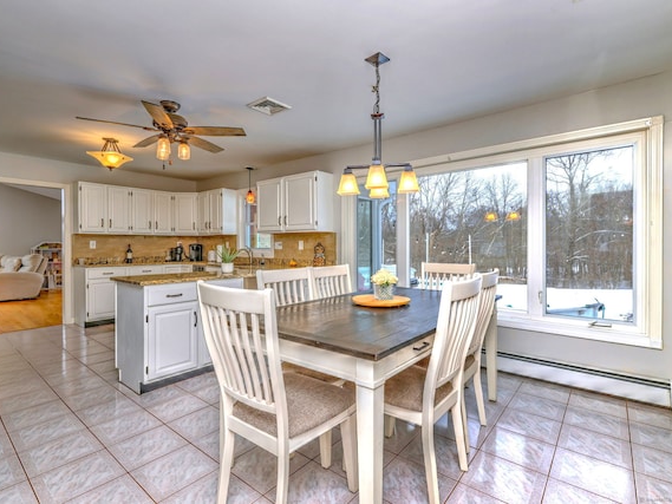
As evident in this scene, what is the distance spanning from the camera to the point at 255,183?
5491 mm

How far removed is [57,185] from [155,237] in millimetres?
1572

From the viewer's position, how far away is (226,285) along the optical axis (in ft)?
10.2

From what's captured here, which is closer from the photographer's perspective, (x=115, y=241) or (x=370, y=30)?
(x=370, y=30)

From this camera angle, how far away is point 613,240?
2813mm

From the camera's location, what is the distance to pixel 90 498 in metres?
1.56

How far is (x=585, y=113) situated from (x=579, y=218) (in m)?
0.83

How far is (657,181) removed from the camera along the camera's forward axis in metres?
2.52

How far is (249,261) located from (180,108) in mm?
2957

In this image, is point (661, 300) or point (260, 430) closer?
point (260, 430)

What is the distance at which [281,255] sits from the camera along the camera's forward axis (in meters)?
5.17

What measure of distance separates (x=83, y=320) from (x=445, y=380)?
505cm

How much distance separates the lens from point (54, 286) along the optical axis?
334 inches

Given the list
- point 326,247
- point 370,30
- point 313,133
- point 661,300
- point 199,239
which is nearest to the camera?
point 370,30

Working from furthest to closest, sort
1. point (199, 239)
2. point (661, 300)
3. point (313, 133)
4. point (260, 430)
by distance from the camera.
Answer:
point (199, 239) → point (313, 133) → point (661, 300) → point (260, 430)

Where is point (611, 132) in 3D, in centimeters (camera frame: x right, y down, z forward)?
(207, -90, 270)

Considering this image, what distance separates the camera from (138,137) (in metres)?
3.74

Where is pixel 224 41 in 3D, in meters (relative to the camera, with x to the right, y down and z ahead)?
(-0.66, -1.25, 2.05)

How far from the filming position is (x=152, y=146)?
4.18 meters

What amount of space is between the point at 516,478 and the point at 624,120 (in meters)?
2.60

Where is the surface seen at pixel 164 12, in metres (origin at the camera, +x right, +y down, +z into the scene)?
(-0.89, -1.25, 1.78)

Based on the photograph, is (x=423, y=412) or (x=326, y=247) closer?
(x=423, y=412)

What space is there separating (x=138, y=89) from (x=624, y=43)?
3.28 metres
